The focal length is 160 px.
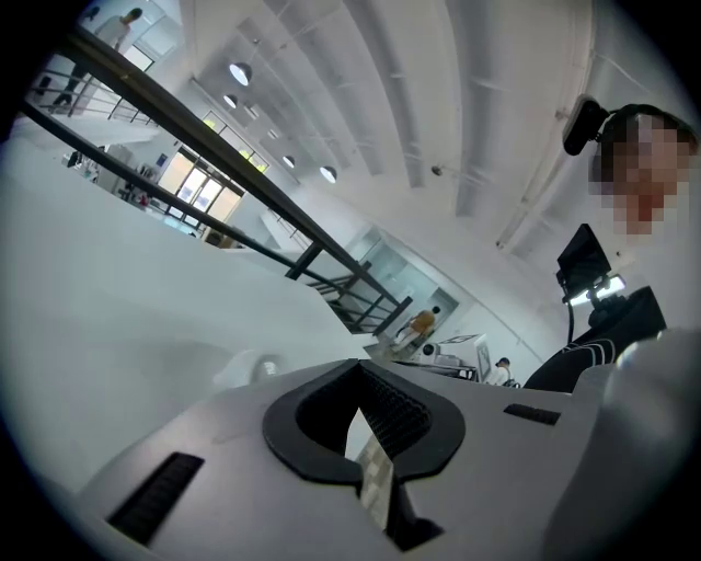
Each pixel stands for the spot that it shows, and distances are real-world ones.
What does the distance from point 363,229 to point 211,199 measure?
6.28 meters

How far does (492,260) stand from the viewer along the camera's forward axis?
3476 millimetres

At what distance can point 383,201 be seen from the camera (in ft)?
16.70

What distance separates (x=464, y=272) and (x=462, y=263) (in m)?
0.24

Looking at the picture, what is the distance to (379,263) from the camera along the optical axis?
6424 mm

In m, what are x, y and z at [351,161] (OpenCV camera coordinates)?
(-0.161, -4.414, 5.378)

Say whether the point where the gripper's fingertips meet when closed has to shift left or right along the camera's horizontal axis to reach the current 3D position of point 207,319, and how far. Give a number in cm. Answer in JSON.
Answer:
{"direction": "left", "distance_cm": 30.1}

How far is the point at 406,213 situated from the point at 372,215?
1.09 m

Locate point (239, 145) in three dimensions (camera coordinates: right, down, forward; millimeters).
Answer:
(-4560, -5327, 4623)

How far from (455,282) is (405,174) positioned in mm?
3486

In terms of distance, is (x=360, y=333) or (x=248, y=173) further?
(x=360, y=333)

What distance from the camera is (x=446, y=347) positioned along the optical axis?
8.80 inches

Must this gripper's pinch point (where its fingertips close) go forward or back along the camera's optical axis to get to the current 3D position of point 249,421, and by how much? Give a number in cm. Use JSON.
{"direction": "back", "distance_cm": 6.5}

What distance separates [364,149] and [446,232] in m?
3.56

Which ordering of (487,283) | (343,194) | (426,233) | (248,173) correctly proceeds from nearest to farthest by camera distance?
1. (248,173)
2. (487,283)
3. (426,233)
4. (343,194)

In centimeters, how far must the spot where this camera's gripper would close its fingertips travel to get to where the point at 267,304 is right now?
47.5

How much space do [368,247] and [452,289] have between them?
11.255 feet

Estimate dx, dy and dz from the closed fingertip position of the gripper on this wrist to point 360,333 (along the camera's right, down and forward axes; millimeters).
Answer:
(121, 1183, 3621)

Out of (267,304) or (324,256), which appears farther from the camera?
(324,256)

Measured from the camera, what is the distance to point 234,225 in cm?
582.2

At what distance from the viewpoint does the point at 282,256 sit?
84.9 centimetres

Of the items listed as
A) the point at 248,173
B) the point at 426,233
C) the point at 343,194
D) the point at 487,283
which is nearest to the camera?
the point at 248,173

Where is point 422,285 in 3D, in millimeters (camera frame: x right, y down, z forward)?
(2453, 186, 5835)

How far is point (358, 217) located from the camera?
17.970 feet

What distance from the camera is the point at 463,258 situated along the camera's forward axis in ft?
12.45

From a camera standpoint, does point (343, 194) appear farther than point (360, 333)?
Yes

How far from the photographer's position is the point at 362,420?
0.37m
